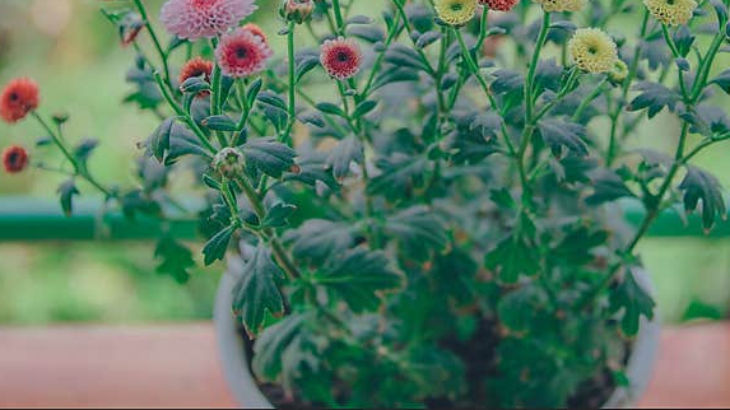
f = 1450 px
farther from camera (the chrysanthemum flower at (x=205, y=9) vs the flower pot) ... The flower pot.
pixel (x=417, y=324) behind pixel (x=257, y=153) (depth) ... 10cm.
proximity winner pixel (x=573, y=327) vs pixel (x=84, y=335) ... Pixel (x=573, y=327).
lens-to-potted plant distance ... 62cm.
